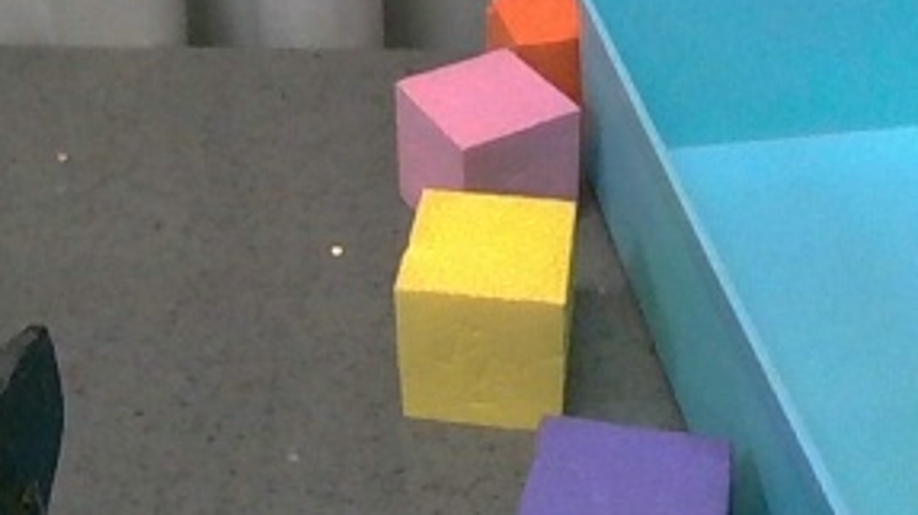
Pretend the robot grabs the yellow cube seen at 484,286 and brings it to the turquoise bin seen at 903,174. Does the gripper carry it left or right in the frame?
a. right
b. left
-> a. right
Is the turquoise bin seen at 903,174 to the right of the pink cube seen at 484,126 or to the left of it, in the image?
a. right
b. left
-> a. right
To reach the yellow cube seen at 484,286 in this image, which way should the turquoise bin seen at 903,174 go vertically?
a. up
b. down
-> b. down
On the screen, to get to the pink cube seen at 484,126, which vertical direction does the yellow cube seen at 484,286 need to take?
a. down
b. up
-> b. up
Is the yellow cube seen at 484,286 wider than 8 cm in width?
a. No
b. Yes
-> a. No
